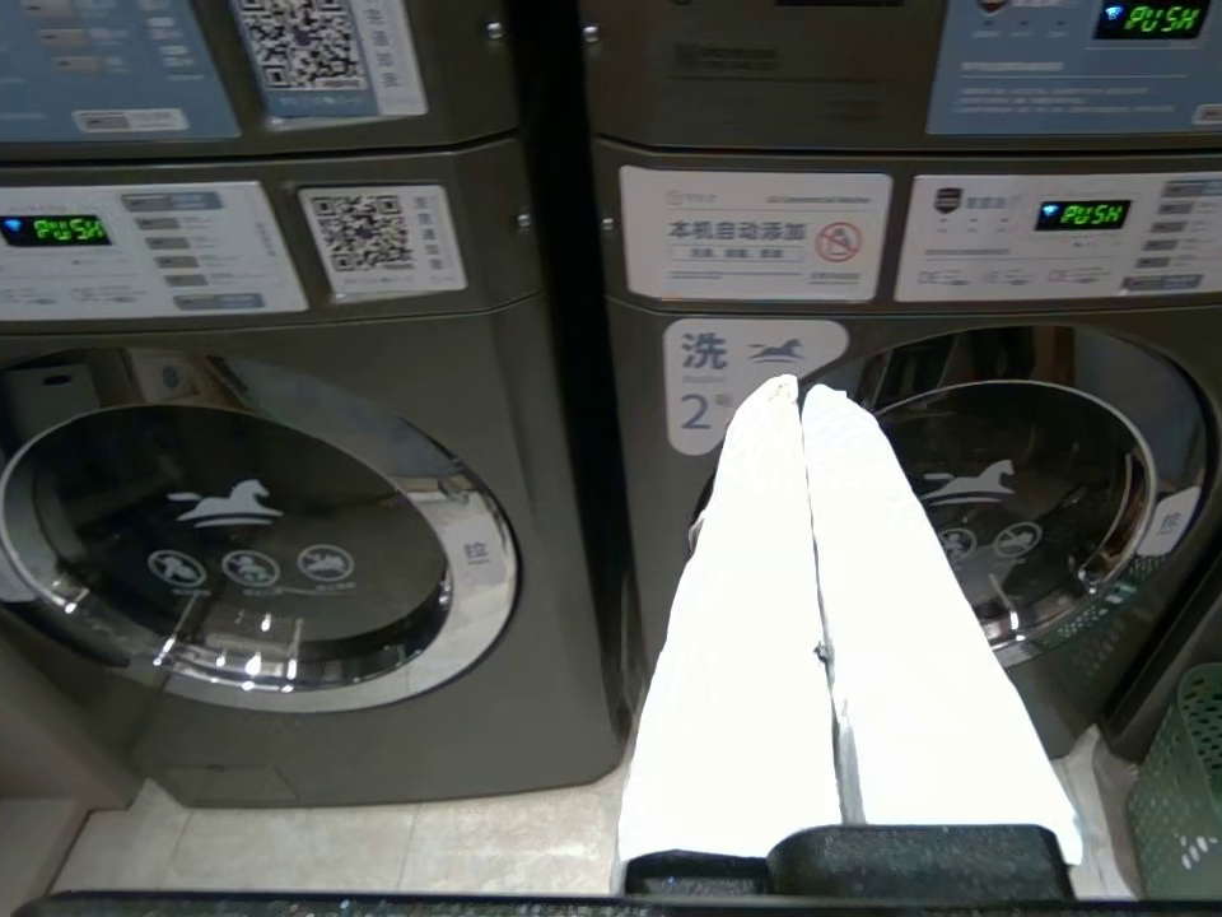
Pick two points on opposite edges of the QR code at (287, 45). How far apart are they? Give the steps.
Physical size ≈ 6.4 cm
Endpoints: (250, 45), (358, 45)
Apparent size = 358 - 250 = 108 px
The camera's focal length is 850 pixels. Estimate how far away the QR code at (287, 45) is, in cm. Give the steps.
Depth = focal length · physical size / apparent size = 850 · 6.4 / 108 = 50.4 cm
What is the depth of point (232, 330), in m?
0.643
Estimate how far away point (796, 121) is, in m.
0.557
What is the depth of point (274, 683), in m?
0.961
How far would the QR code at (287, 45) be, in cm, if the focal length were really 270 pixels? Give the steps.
Depth = focal length · physical size / apparent size = 270 · 6.4 / 108 = 16.0 cm
